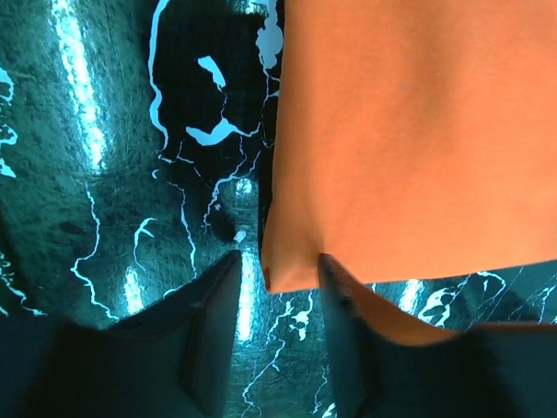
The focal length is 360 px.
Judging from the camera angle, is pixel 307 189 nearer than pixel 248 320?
Yes

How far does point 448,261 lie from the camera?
0.548 feet

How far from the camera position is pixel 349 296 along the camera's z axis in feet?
0.310

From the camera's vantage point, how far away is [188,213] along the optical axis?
140mm

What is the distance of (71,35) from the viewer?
9.8cm

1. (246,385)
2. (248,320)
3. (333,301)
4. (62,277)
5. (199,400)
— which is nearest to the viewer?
(199,400)

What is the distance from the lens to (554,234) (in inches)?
6.81

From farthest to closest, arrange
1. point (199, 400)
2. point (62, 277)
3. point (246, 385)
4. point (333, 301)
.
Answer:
1. point (246, 385)
2. point (62, 277)
3. point (333, 301)
4. point (199, 400)

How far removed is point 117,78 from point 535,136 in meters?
0.151

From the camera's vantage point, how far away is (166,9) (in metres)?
0.100

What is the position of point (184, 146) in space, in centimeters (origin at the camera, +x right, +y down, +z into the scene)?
(-3.2, -2.1, 12.4)

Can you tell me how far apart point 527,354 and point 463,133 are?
0.115 m

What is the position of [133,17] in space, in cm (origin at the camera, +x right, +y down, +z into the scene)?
(-4.0, -5.3, 9.9)

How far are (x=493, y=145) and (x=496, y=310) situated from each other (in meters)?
0.163

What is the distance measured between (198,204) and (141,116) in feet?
0.128

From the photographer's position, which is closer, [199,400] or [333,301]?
[199,400]

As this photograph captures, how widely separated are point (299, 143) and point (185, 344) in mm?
75

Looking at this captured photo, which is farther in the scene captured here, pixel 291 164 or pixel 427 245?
pixel 427 245

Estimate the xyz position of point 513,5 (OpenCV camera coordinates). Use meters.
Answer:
(0.072, -0.062, 0.109)

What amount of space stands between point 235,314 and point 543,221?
148 mm

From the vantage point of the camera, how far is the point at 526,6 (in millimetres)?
109

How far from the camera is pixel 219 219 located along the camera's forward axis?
146 mm

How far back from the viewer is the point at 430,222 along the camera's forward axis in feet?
0.495
